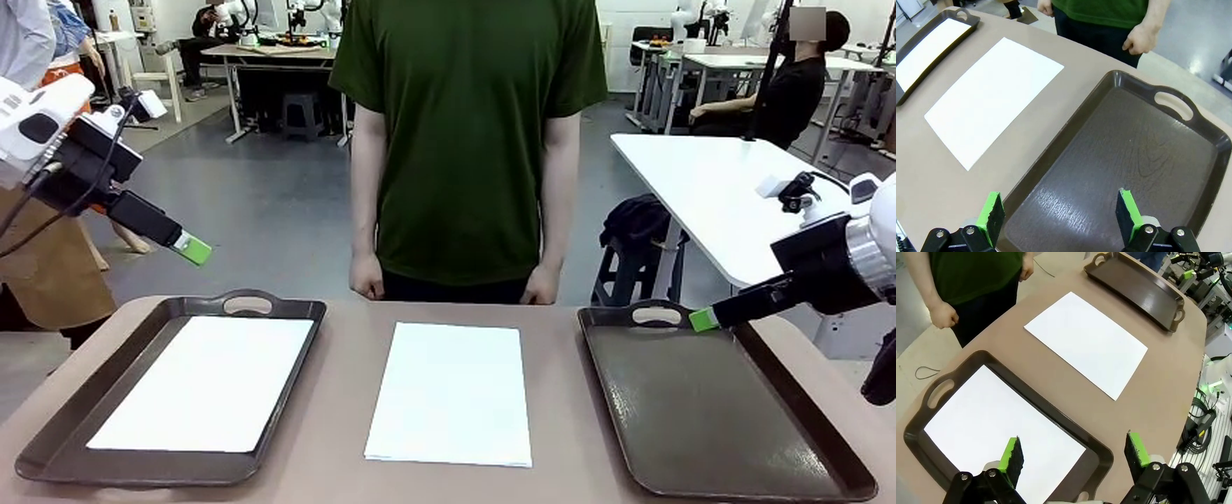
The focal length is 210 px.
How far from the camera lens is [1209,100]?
55.24 inches

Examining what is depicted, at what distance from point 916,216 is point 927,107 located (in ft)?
0.902

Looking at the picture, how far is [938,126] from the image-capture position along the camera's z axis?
1.384ft

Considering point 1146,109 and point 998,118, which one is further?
point 998,118

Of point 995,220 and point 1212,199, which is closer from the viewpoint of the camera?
point 995,220

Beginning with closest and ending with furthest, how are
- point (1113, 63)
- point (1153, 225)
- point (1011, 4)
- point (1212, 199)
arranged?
point (1153, 225)
point (1212, 199)
point (1113, 63)
point (1011, 4)

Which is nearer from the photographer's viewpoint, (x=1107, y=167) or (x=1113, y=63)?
(x=1107, y=167)

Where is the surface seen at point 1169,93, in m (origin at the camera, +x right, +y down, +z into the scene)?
(0.197, -0.062, 0.355)

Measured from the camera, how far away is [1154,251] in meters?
0.087

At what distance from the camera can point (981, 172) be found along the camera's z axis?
1.186 ft

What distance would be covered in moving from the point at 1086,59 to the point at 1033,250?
395 millimetres

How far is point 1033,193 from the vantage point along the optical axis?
32.8 cm

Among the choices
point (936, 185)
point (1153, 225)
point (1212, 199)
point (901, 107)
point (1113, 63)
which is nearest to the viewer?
point (1153, 225)

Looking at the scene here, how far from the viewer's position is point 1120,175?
12.81 inches

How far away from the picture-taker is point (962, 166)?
14.59 inches

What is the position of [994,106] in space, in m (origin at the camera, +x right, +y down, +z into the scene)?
(-0.146, -0.043, 0.424)

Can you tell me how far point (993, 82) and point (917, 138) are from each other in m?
0.232

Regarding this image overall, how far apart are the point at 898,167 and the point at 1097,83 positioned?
0.502 meters

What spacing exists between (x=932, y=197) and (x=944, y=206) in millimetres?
39

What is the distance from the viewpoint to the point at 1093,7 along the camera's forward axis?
1.701 feet

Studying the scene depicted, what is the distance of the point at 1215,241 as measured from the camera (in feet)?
0.832

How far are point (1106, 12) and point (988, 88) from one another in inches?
14.99

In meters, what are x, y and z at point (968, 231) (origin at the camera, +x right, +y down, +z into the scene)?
(-0.049, 0.055, 0.091)
